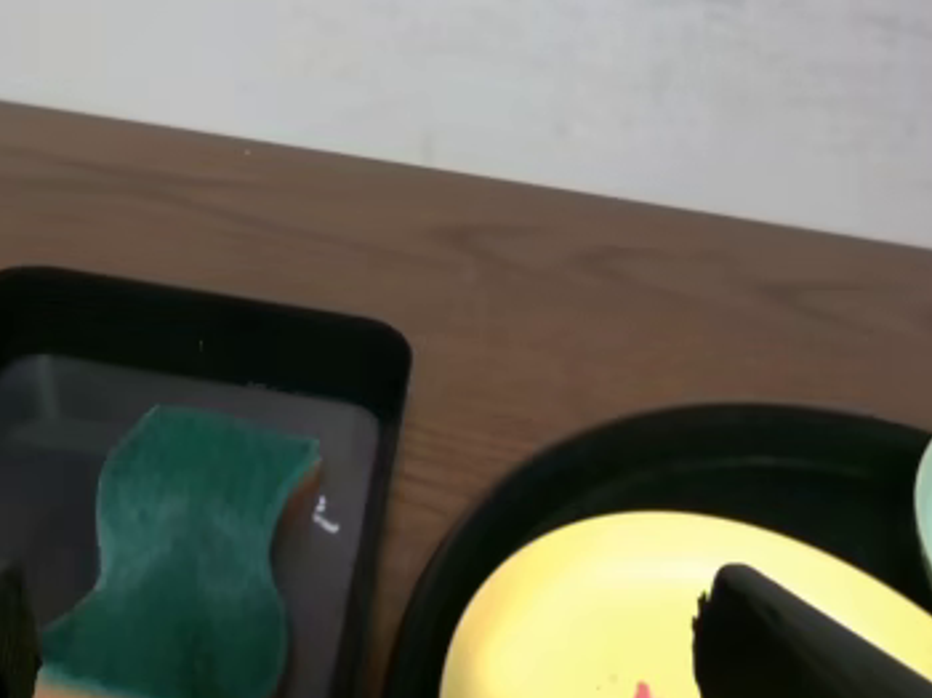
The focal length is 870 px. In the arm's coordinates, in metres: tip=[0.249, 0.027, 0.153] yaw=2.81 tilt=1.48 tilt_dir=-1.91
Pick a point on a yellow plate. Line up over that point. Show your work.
Yellow plate: at (629, 619)
Going straight down, the gripper lands: below the picture
Gap right in the picture ≈ 0.105 m
Gap up in the picture ≈ 0.127 m
Picture right, in the arm's axes = (cos(yaw), sin(yaw)) = (cos(2.81), sin(2.81)) = (-0.946, 0.326)
Picture up, in the arm's axes = (-sin(yaw), cos(yaw)) = (-0.326, -0.946)
Move = gap right * picture right + gap up * picture up = 0.105 * (-0.946, 0.326) + 0.127 * (-0.326, -0.946) = (-0.141, -0.086) m
Goal = tip + move = (0.249, 0.027) + (-0.141, -0.086) = (0.108, -0.059) m
Length of the move = sqrt((-0.141)^2 + (-0.086)^2) = 0.165 m
Lined up to begin with (within 0.02 m)? 0.165 >= 0.02, so no
